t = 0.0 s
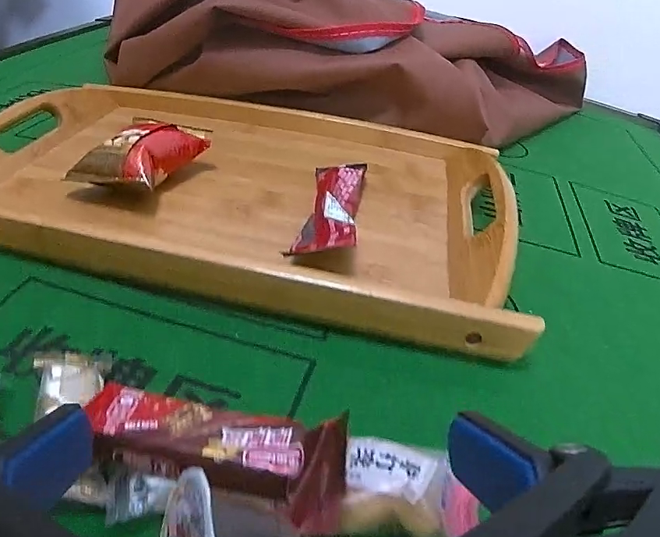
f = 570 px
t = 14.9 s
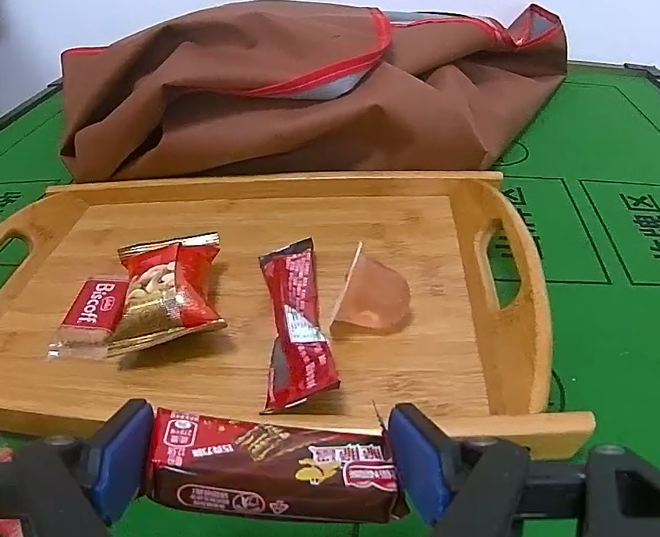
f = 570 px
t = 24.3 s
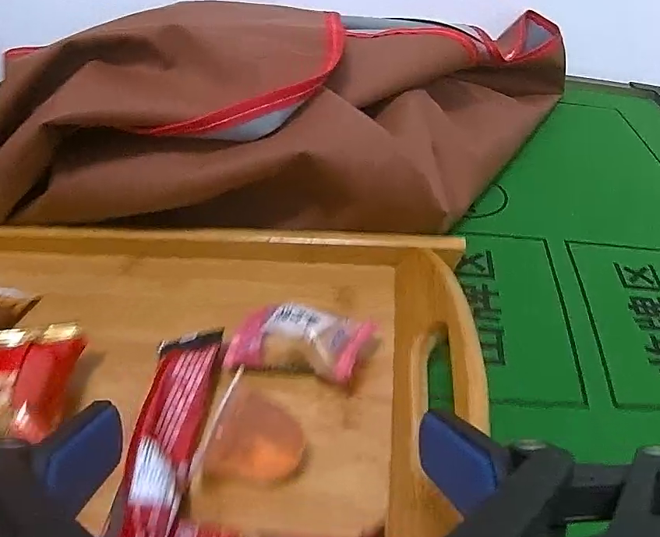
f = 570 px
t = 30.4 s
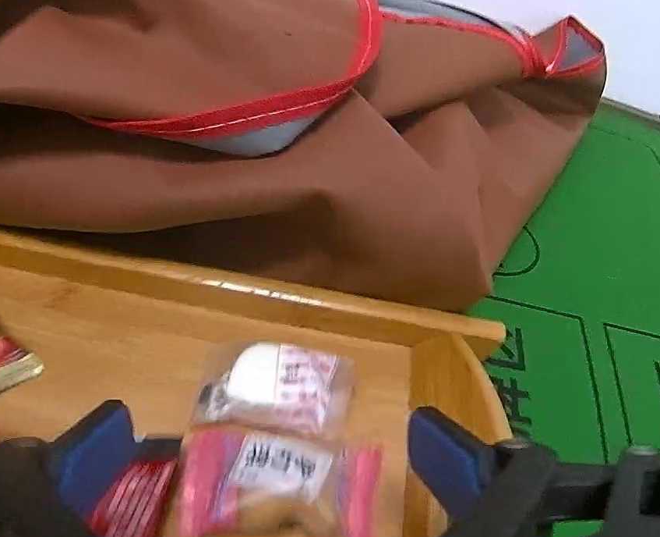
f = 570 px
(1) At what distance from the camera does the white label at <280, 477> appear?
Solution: 18.4 cm.
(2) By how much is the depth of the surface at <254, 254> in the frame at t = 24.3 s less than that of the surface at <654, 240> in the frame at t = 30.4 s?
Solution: 5.5 cm.
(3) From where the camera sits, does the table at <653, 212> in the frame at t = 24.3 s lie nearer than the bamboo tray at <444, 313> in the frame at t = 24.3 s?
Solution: Nope.
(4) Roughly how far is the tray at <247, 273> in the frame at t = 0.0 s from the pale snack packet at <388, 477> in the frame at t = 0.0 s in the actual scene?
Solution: 12.6 cm.
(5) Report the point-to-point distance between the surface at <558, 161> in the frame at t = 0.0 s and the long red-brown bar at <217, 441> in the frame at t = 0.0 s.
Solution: 50.5 cm.
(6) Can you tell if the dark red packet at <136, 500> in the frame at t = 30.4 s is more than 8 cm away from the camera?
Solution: Yep.
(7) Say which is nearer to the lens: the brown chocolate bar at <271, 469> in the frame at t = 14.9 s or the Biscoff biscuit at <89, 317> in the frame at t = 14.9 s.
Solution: The brown chocolate bar.
